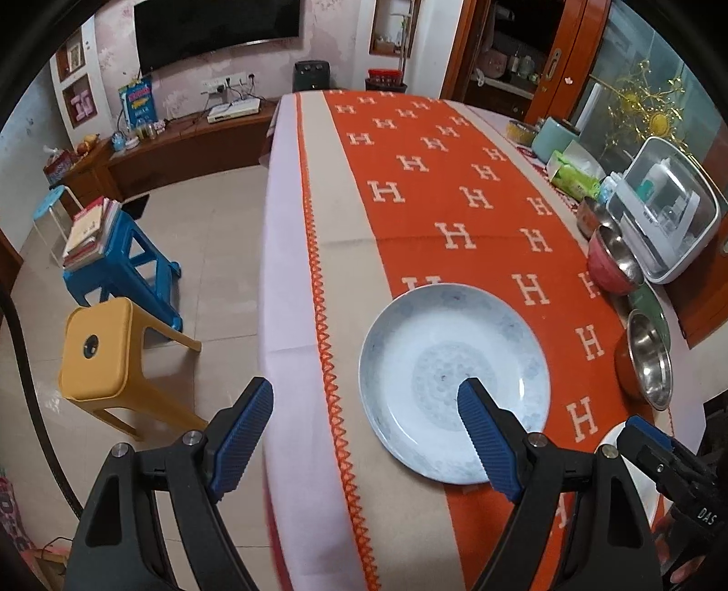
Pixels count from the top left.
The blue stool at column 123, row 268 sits 0.663 m from the camera.
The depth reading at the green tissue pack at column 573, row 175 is 0.434 m.
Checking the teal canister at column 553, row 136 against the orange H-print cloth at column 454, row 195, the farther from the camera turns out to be the teal canister.
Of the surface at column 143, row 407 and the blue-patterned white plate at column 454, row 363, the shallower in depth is the blue-patterned white plate at column 454, row 363.
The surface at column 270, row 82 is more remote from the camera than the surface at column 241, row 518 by 0.676 m.
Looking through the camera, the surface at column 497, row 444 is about 0.075 m away.
